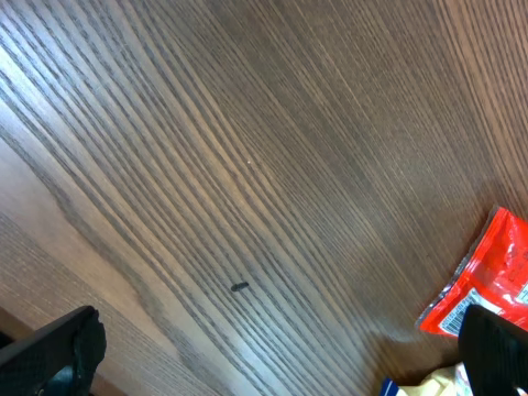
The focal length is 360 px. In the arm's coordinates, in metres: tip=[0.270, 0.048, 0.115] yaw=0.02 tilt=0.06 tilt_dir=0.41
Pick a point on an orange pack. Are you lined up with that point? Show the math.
Orange pack: pixel (525, 275)
Where the gripper would land: (269, 164)
Error right in the picture ~ 0.171 m
Error up in the picture ~ -0.075 m
Picture right, in the arm's axes = (cos(yaw), sin(yaw)) = (cos(0.02), sin(0.02)) = (1.000, 0.020)
Picture up, in the arm's axes = (-sin(yaw), cos(yaw)) = (-0.020, 1.000)
Move = error right * picture right + error up * picture up = 0.171 * (1.000, 0.020) + (-0.075) * (-0.020, 1.000) = (0.173, -0.072) m
Goal = tip + move = (0.270, 0.048) + (0.173, -0.072) = (0.443, -0.024) m
Length of the move = sqrt(0.173**2 + (-0.072)**2) = 0.187 m
Lined up (within 0.02 m)? 0.187 >= 0.02, so no
